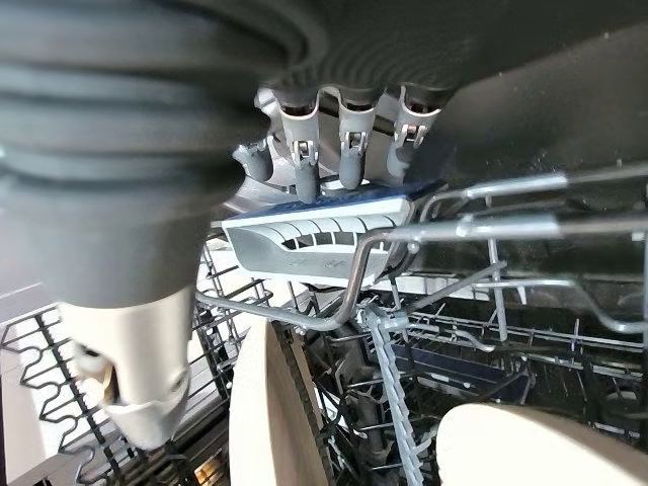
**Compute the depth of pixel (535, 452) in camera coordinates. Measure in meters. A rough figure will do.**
0.12m

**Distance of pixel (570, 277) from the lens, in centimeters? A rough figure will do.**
19cm

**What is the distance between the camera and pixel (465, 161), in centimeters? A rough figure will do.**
19cm

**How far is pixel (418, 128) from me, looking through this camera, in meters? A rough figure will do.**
0.13m

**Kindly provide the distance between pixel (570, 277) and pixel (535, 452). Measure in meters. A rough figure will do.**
0.11m

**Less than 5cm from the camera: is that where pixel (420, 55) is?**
No

